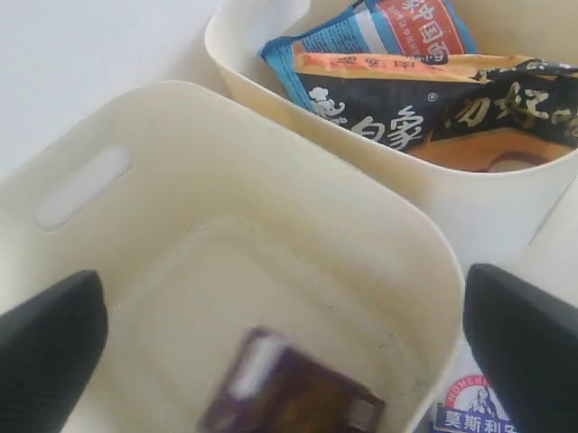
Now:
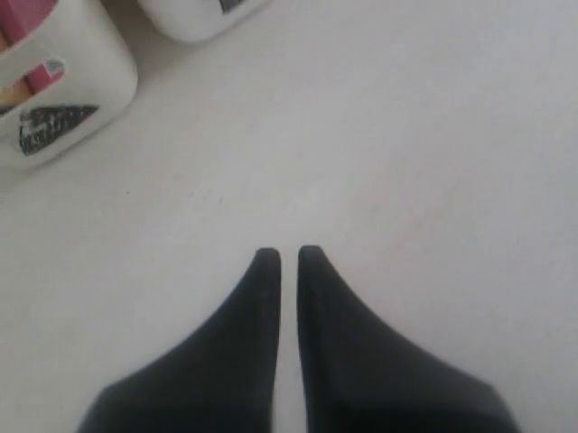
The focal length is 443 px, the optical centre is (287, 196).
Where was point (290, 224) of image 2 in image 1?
out of view
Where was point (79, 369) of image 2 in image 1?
out of view
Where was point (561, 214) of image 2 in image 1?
out of view
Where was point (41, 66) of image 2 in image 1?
out of view
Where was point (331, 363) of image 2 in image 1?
on the gripper
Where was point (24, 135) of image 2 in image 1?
out of view
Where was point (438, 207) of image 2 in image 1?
out of view
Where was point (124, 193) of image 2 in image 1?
out of view
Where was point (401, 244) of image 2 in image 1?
out of view
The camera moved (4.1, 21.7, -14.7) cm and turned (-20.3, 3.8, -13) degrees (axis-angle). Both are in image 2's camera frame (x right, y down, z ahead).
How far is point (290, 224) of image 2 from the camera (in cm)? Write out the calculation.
In image 1: out of view, so can't triangulate
Depth by eye ≈ 39.8 cm
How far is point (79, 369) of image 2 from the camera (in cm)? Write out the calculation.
In image 1: out of view, so can't triangulate
Depth by eye ≈ 37.6 cm
